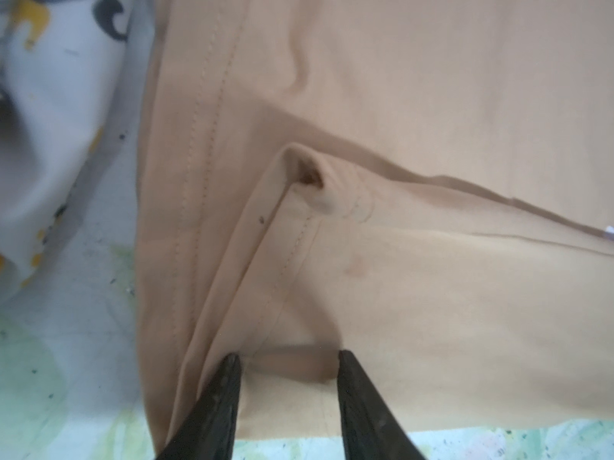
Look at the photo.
Report the depth value at pixel (448,417).
A) 6.3 centimetres
B) 12.2 centimetres
B
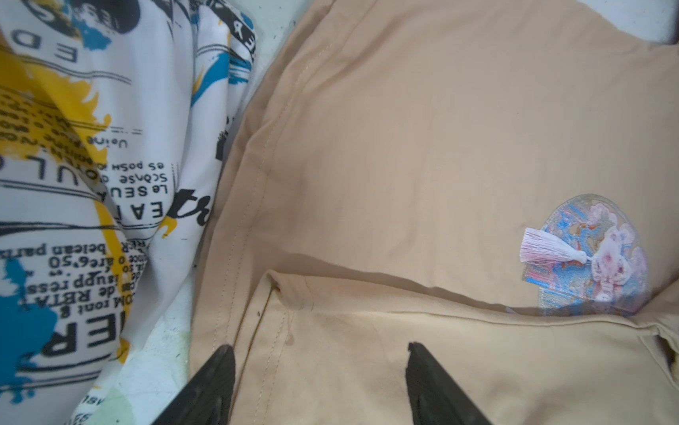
Report the depth value at pixel (349,411).
A) 16.3 centimetres
B) 35.9 centimetres
A
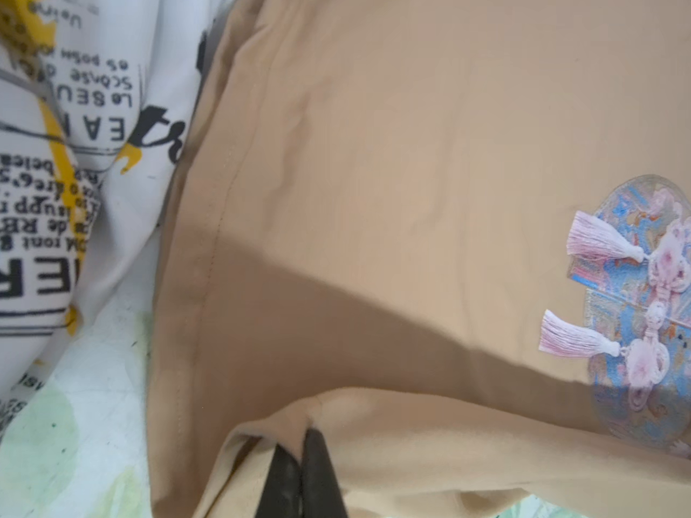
Report the depth value at pixel (70,478).
A) 12.3 centimetres
B) 6.4 centimetres
A
